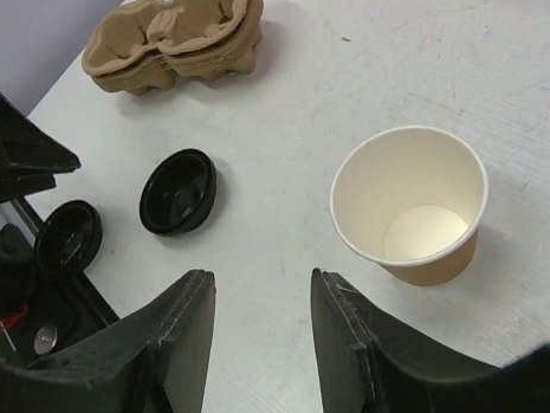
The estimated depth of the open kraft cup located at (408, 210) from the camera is 0.354 metres.
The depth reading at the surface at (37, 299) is 0.477 metres.
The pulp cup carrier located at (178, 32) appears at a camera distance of 0.483 metres.
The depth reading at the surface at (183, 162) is 0.455 metres.
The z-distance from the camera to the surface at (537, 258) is 0.302 metres.
